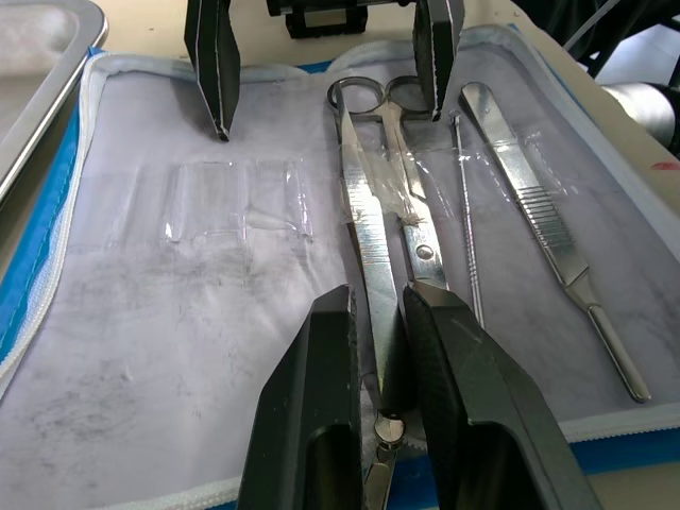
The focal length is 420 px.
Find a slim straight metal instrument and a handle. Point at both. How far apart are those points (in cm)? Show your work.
Slim straight metal instrument: pixel (542, 215), depth ≈ 11.8 cm
Handle: pixel (627, 369), depth ≈ 9.1 cm
Difference across the image ≈ 3.7 cm
Depth difference = 11.8 − 9.1 = 2.7 cm
Total distance = √(difference across the image² + depth difference²) = √(3.7² + 2.7²) = 4.6 cm
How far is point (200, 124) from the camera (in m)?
0.148
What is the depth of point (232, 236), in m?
0.119
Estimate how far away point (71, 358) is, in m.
0.099
